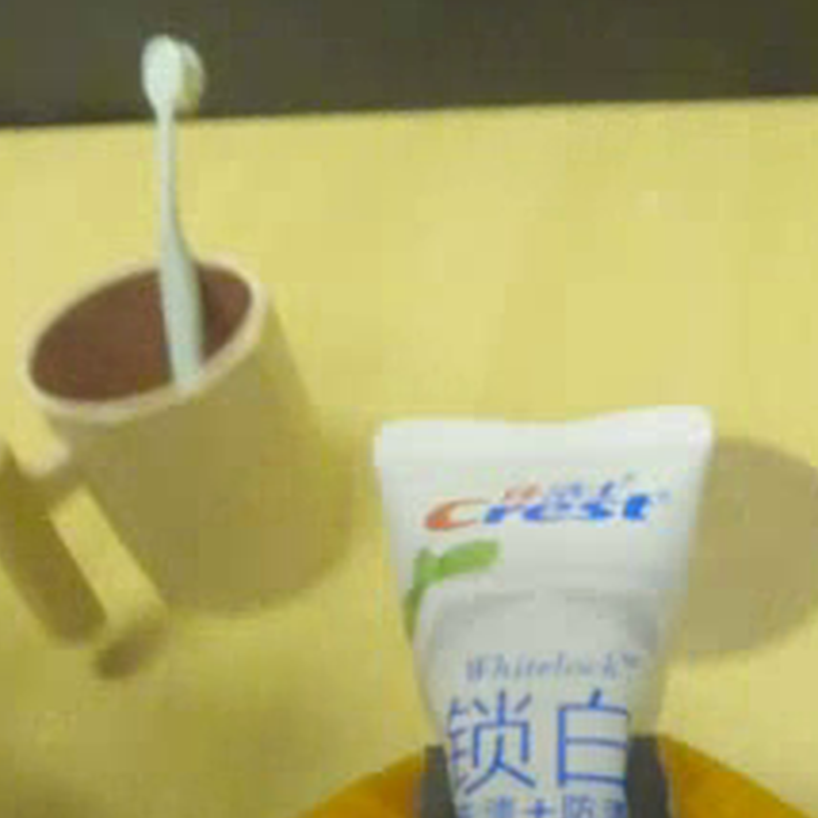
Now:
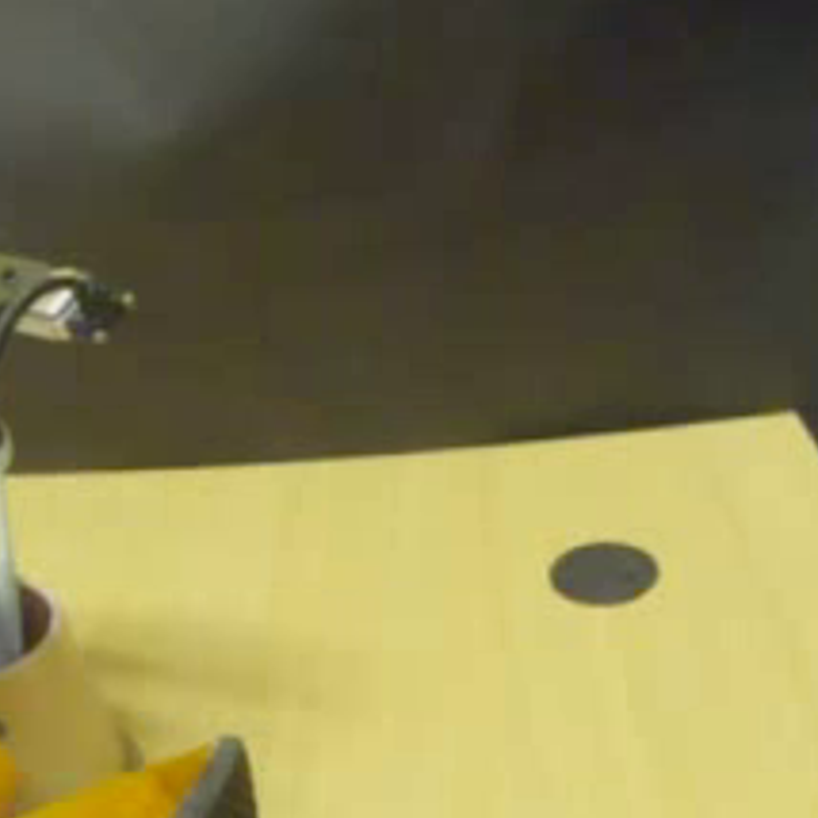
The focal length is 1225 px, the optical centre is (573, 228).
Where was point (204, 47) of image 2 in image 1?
out of view
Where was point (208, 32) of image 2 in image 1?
out of view
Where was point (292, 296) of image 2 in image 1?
out of view
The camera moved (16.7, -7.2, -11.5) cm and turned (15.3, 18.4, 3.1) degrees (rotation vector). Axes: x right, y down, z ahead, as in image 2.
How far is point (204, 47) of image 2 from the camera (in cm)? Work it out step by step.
In image 1: out of view, so can't triangulate
Depth ~ 59.1 cm
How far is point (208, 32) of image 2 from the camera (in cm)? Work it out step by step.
In image 1: out of view, so can't triangulate
Depth ~ 58.9 cm
